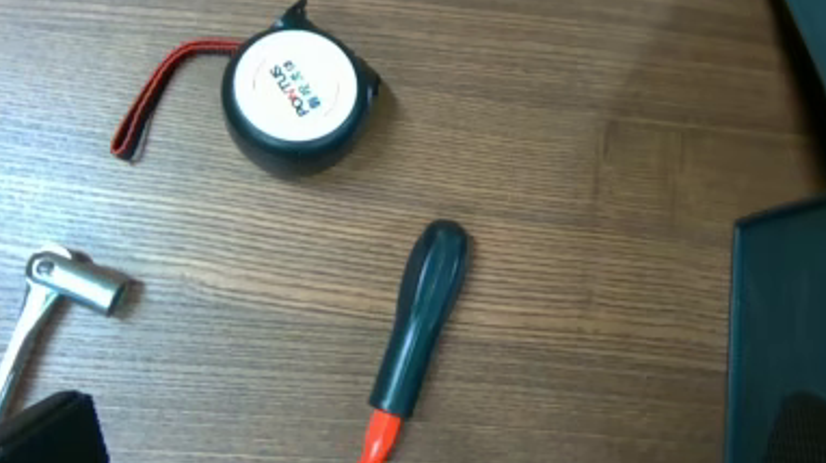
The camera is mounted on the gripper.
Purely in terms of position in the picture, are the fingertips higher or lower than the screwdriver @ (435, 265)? lower
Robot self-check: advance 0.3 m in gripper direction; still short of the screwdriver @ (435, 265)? no
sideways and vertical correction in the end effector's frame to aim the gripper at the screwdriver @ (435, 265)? 0.001 m to the left, then 0.076 m down
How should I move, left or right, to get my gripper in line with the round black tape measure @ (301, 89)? left
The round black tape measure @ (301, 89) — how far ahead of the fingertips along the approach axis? 0.174 m
